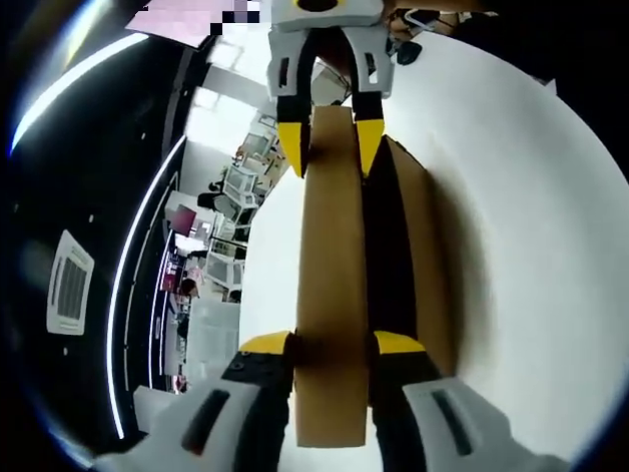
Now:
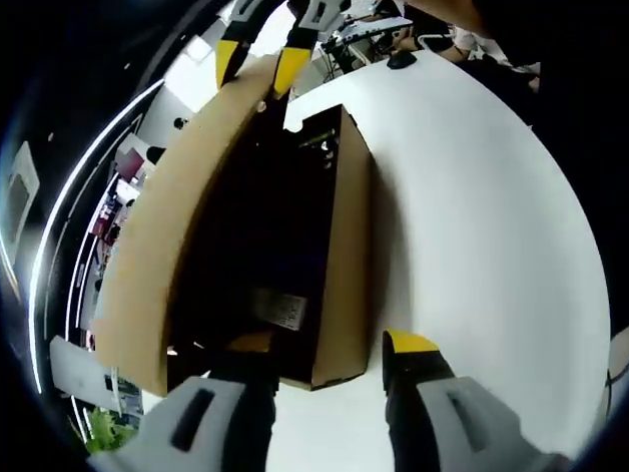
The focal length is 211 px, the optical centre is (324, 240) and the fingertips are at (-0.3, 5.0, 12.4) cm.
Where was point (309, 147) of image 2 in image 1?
[373, 187]
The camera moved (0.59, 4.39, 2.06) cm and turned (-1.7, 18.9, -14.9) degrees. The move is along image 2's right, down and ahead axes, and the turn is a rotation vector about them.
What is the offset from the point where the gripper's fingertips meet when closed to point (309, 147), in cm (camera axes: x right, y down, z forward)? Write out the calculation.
In image 1: (373, 187)
Lens distortion: too large to triangulate
Estimated depth ≈ 25.3 cm
Right of the camera ≈ -1.9 cm
Down from the camera ≈ -11.9 cm
From the fingertips = (right, down, depth) − fingertips = (-1.9, -11.9, 25.3) − (-0.3, 5.0, 12.4) = (-1.6, -16.9, 12.9) cm
Is that point where the fingertips would close? no
